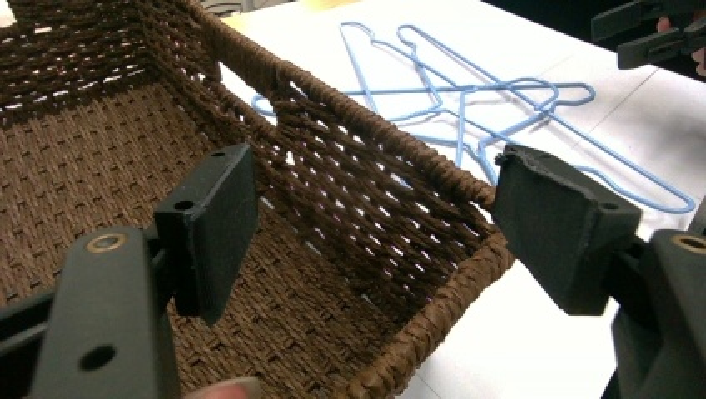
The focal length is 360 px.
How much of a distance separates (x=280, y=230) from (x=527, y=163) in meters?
0.19

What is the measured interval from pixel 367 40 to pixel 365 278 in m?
0.36

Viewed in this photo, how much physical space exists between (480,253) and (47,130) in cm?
35.9

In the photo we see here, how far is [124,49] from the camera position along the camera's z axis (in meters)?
0.34

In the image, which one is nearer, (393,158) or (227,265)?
(227,265)

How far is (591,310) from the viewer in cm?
8.0

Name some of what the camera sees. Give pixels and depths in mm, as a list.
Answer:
- basket wall [375, 167]: 169 mm

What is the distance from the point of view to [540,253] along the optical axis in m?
0.09

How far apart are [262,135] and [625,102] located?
428 mm

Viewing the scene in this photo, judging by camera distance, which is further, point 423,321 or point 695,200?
point 695,200

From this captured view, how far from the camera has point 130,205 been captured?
256 mm

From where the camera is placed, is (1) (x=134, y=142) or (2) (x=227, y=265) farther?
(1) (x=134, y=142)

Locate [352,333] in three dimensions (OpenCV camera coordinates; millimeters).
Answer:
(-1, 77, 208)

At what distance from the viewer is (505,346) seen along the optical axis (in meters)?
0.21

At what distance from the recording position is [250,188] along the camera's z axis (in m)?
0.11

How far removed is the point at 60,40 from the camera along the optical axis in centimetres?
30.5

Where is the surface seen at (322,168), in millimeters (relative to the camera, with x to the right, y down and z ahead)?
(-17, -17, 201)

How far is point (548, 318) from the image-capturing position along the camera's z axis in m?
0.23
